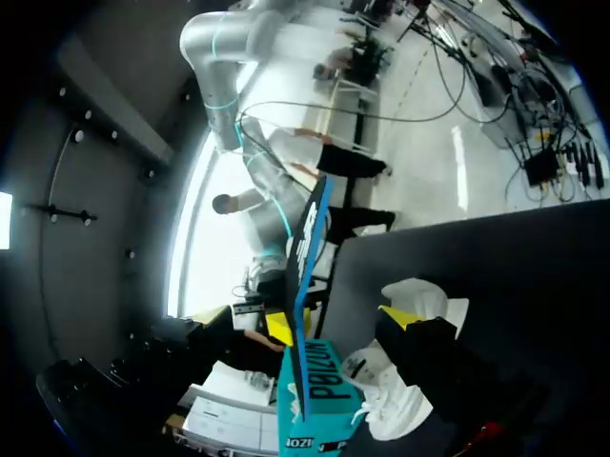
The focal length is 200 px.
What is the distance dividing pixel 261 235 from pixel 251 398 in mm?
3526

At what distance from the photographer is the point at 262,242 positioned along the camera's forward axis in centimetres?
40.8

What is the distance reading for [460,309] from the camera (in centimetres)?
19.6

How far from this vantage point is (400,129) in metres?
1.96

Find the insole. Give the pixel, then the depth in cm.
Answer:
(310, 243), 12.3 cm

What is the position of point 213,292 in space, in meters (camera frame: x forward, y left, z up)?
(2.903, 1.475, -0.955)

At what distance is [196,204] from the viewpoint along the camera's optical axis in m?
3.02

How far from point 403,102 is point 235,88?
2.43 metres

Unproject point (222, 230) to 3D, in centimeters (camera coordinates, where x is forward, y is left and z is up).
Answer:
(298.9, 131.1, 3.9)

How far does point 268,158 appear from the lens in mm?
496

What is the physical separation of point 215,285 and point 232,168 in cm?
193.5

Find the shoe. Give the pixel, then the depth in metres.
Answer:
[419, 297], 0.210 metres

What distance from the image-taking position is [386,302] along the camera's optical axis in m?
0.41

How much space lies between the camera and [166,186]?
2.68 metres

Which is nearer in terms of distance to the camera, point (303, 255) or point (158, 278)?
point (303, 255)

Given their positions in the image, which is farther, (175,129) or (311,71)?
(311,71)

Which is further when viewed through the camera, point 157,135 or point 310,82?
point 310,82

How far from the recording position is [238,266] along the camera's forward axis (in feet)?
9.68

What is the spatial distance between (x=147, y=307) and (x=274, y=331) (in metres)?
3.72
